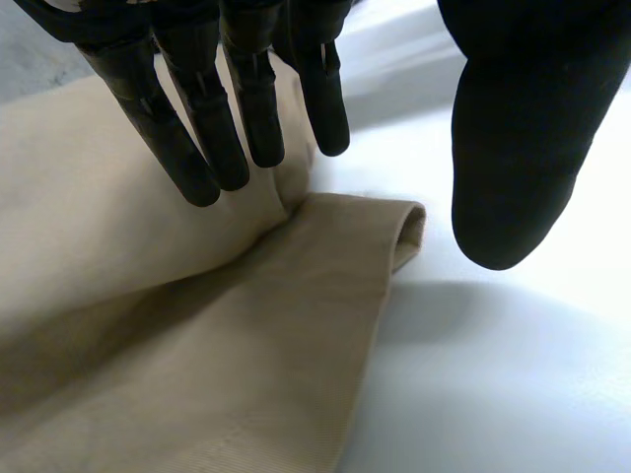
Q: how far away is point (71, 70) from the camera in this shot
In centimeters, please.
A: 66.0 centimeters
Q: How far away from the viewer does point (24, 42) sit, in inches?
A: 23.8 inches
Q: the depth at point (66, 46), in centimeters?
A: 65.6 centimeters
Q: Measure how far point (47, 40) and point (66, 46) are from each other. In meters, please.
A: 0.028 meters
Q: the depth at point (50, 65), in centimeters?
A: 63.4 centimeters
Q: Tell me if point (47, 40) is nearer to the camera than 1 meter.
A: yes
